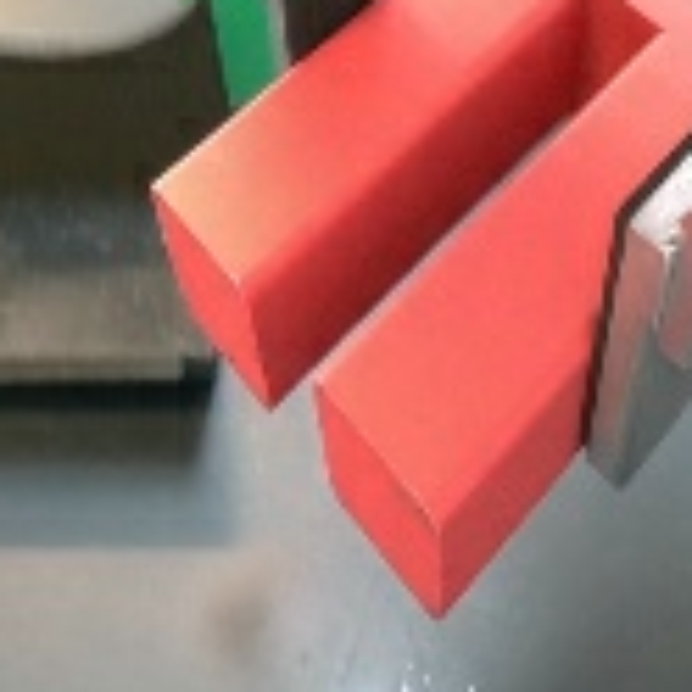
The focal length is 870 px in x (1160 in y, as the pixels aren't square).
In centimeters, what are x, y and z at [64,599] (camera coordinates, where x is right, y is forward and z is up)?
(-9.0, 28.5, -6.2)

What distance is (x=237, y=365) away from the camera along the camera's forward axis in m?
0.152

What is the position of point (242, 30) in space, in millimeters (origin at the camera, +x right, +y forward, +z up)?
(-43, 382, 100)

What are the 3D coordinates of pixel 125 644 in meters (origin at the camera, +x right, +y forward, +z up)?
(-0.068, 0.275, -0.070)

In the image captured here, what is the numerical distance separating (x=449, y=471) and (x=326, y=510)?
0.181 m

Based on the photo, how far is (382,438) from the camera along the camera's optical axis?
11.7cm

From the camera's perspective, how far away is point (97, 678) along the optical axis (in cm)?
27.0

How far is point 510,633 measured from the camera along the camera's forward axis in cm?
26.2

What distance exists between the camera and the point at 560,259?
128mm

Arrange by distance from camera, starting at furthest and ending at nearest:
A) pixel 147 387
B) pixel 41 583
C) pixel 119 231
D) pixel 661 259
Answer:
pixel 119 231 → pixel 147 387 → pixel 41 583 → pixel 661 259

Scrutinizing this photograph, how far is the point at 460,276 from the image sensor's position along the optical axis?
129 millimetres

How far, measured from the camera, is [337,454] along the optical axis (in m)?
0.129

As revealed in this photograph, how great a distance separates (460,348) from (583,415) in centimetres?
2.4

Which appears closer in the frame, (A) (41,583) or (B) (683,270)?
(B) (683,270)

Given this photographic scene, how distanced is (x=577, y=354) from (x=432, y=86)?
1.85 inches

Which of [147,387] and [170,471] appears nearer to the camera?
[170,471]

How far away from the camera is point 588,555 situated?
0.273 metres

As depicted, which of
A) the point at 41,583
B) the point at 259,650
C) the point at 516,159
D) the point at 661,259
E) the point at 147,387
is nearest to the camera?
the point at 661,259

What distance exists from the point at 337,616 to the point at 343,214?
153mm

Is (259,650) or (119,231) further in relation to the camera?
(119,231)

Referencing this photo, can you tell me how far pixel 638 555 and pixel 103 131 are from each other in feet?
0.777

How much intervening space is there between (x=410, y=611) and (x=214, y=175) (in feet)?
0.514

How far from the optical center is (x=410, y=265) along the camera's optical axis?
159 millimetres
